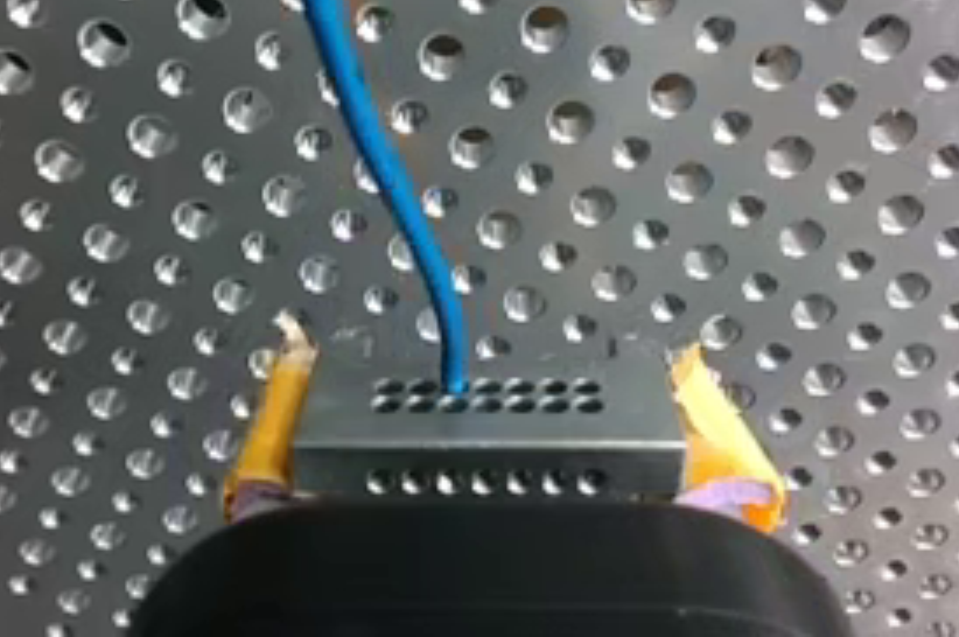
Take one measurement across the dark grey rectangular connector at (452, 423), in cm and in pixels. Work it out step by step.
Physical size ≈ 4.1 cm
Endpoints: (303, 420), (681, 429)
Apparent size = √((681 − 303)² + (429 − 420)²) = 378 px
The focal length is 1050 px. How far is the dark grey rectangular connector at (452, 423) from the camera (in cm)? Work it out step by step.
Distance = focal length × physical size ÷ apparent size = 1050 × 4.1 ÷ 378 = 11.4 cm
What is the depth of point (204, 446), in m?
0.254
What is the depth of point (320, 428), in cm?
11.3
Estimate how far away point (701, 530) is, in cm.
8.1
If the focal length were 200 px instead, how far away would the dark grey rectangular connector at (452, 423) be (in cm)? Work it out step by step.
Distance = focal length × physical size ÷ apparent size = 200 × 4.1 ÷ 378 = 2.2 cm
